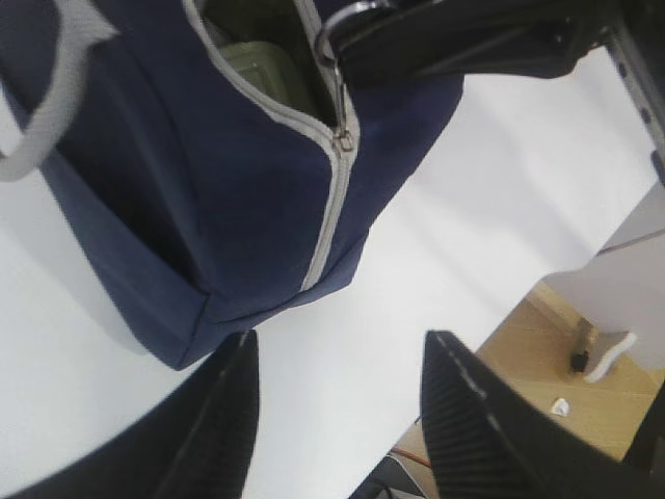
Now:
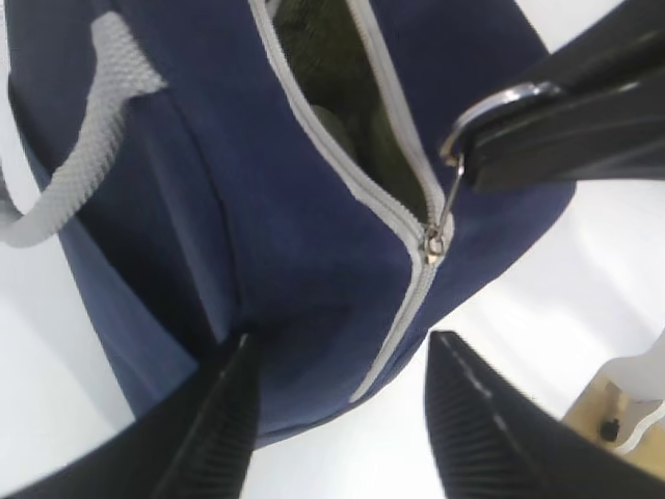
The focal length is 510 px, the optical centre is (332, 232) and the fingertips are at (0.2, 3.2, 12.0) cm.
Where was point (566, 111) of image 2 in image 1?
[398, 21]
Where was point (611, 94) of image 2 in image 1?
[427, 6]
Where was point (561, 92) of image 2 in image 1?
[391, 6]
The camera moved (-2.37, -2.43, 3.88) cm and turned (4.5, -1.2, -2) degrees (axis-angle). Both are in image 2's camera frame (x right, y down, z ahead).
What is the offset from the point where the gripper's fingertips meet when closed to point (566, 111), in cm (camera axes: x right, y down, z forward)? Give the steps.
Match in image 1: (398, 21)
Lens distortion: small
With the camera's turn undone = (398, 21) rotated by (-4.5, 1.2, 2) degrees = (413, 68)
Parallax in x = 413 - 566 = -153 px
Pixels from centre = 413 - 332 = 81 px
Depth = (focal length * move right - pixels from centre * move ahead) / parallax = (510 * (-2.37) - 81 * 3.88) / (-153) = (-1208.7 - 314.28) / (-153) = -1522.98 / (-153) = 10.0 cm
Right of the camera = (x - centre x) * depth / focal length = (566 - 332) * 10.0 / 510 = 4.6 cm
Down from the camera = (y - centre y) * depth / focal length = (111 - 232) * 10.0 / 510 = -2.4 cm
Offset = (right, down, depth) - fingertips = (4.6, -2.4, 10.0) - (0.2, 3.2, 12.0) = (4.4, -5.6, -2.0) cm
Between the fingers? no
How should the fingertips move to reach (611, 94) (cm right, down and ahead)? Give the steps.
Match in image 1: (427, 6)
Lens distortion: small
With the camera's turn undone = (427, 6) rotated by (-4.5, 1.2, 2) degrees = (442, 55)
Parallax in x = 442 - 611 = -169 px
Pixels from centre = 442 - 332 = 110 px
Depth = (focal length * move right - pixels from centre * move ahead) / parallax = (510 * (-2.37) - 110 * 3.88) / (-169) = (-1208.7 - 426.8) / (-169) = -1635.5 / (-169) = 9.7 cm
Right of the camera = (x - centre x) * depth / focal length = (611 - 332) * 9.7 / 510 = 5.3 cm
Down from the camera = (y - centre y) * depth / focal length = (94 - 232) * 9.7 / 510 = -2.6 cm
Offset = (right, down, depth) - fingertips = (5.3, -2.6, 9.7) - (0.2, 3.2, 12.0) = (5.1, -5.8, -2.3) cm
Between the fingers? no
